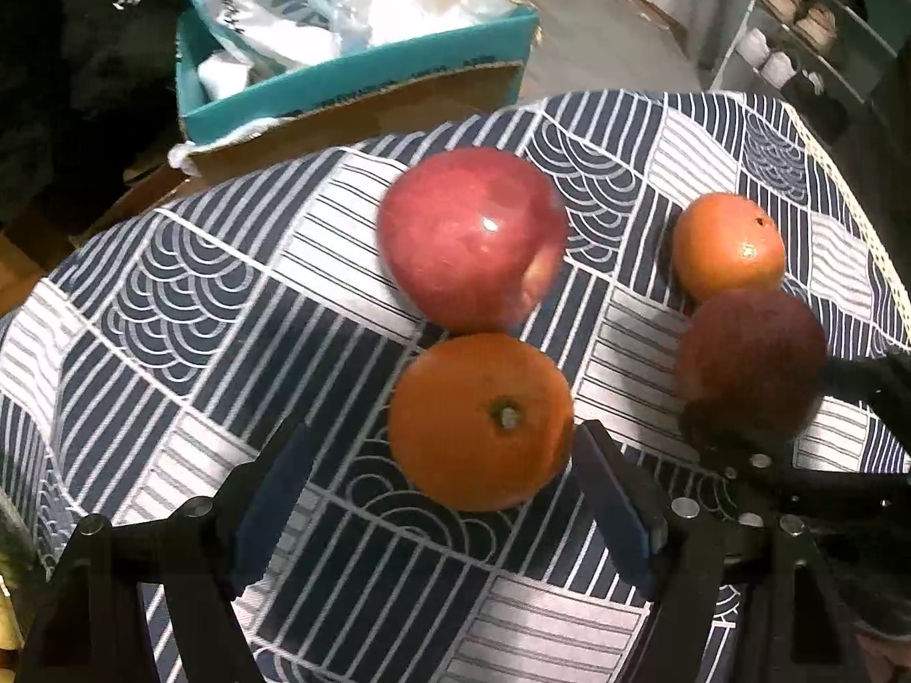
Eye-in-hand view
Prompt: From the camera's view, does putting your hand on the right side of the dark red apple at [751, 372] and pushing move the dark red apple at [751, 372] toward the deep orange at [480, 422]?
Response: yes

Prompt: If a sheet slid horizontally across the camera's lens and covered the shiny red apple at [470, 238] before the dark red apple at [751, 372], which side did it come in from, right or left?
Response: left

